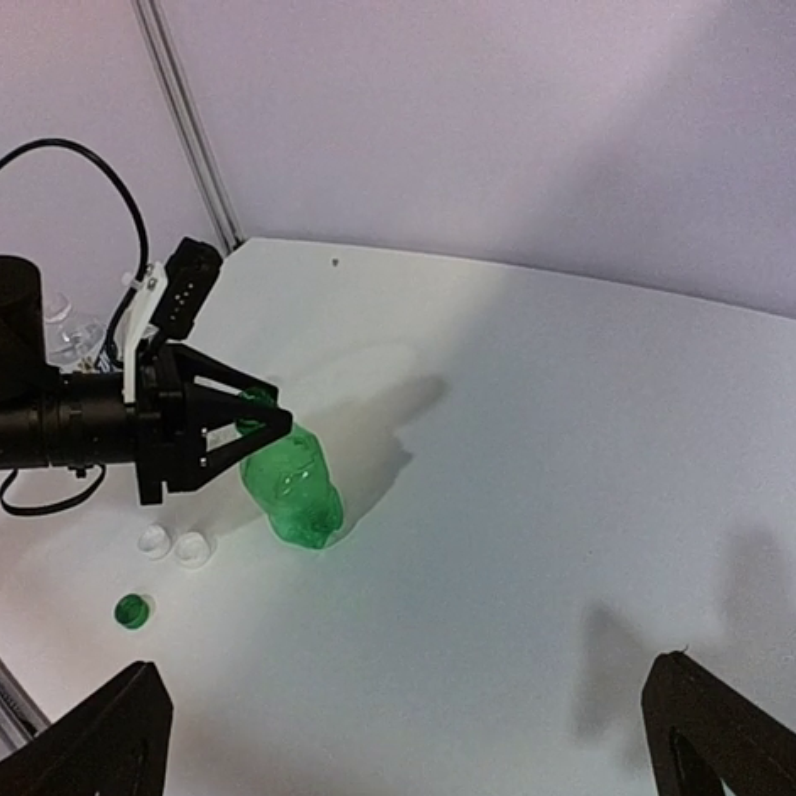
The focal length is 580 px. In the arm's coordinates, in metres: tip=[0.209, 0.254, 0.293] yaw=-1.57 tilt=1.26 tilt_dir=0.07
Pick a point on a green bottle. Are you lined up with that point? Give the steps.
Green bottle: at (286, 474)
Going straight down, the gripper lands: below the picture
Offset right in the picture ≈ -0.120 m
Offset up in the picture ≈ 0.225 m
Picture right, in the arm's axes = (cos(yaw), sin(yaw)) = (cos(-1.57), sin(-1.57)) = (0.001, -1.000)
Picture up, in the arm's axes = (-sin(yaw), cos(yaw)) = (1.000, 0.001)
Move = offset right × picture right + offset up × picture up = -0.120 × (0.001, -1.000) + 0.225 × (1.000, 0.001) = (0.225, 0.120) m
Goal = tip + move = (0.209, 0.254) + (0.225, 0.120) = (0.434, 0.374) m
Distance to move = √(0.225² + 0.120²) = 0.255 m
Lined up (within 0.02 m)? 0.255 ≥ 0.02, so no
